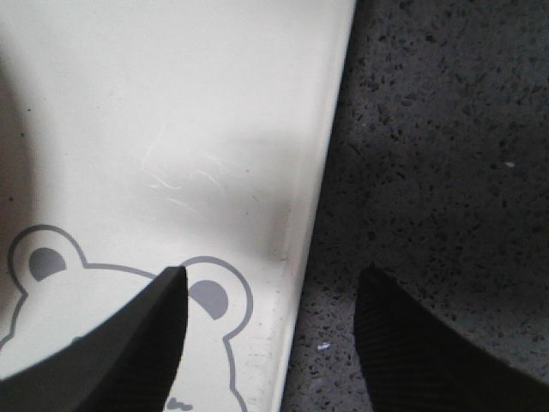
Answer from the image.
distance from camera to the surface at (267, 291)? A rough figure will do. 7 inches
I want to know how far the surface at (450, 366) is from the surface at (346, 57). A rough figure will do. 4 inches
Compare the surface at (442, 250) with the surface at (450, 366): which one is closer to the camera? The surface at (450, 366)
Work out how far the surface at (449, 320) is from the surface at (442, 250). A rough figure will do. 1 inch
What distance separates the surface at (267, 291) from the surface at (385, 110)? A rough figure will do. 3 inches
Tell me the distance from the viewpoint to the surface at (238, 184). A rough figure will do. 6 inches
